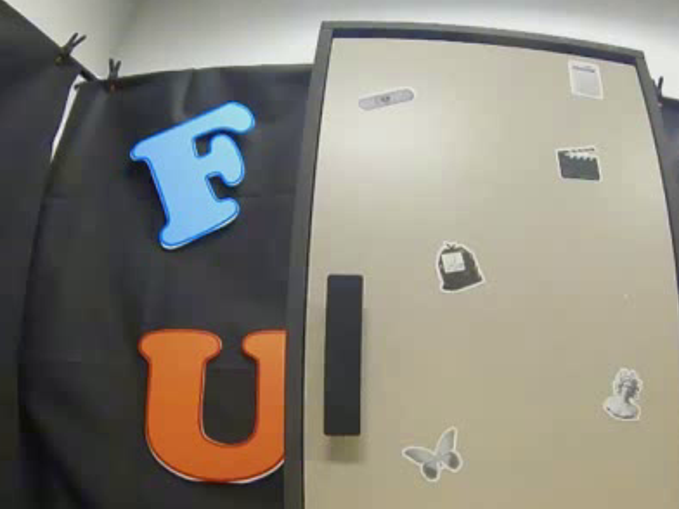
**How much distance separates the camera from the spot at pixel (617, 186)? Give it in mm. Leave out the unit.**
509

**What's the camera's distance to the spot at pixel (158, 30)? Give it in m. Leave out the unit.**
1.672

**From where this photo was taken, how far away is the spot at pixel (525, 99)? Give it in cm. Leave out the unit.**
55.4

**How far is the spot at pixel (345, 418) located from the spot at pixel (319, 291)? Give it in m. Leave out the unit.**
0.126

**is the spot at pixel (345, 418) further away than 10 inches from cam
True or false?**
True.

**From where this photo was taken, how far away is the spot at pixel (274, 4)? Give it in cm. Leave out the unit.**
168.1

